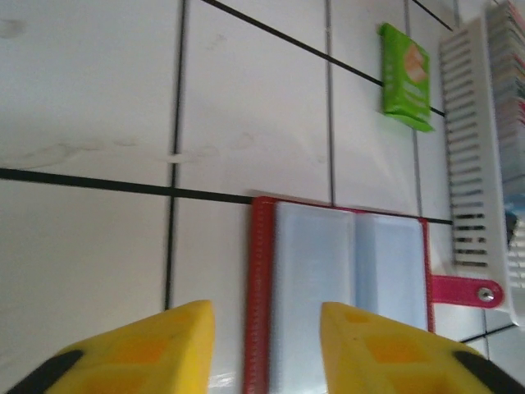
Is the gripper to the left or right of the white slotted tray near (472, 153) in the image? left
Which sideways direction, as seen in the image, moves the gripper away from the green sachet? left
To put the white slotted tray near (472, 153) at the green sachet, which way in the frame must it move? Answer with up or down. up
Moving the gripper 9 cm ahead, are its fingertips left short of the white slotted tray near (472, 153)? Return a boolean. true
